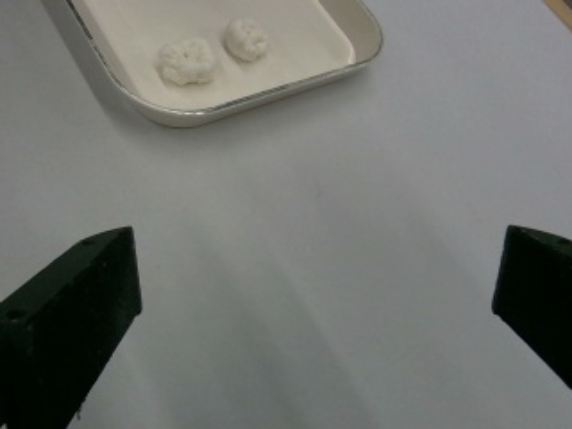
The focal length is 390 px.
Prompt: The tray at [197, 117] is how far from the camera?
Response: approximately 157 millimeters

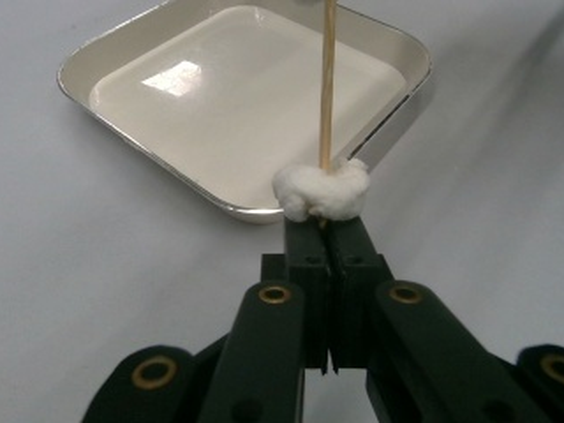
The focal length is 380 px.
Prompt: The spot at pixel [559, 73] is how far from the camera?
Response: approximately 226 millimeters

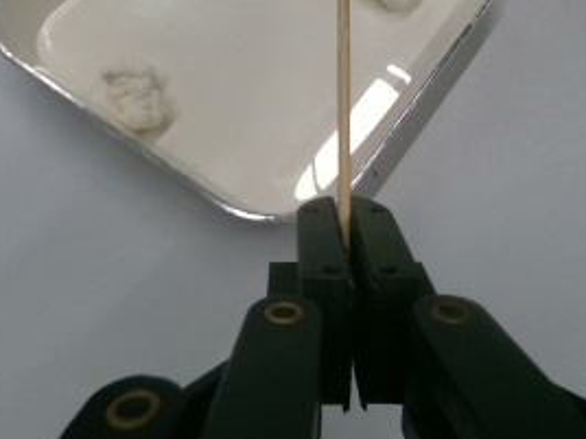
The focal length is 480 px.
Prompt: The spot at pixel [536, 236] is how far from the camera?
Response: approximately 155 millimeters

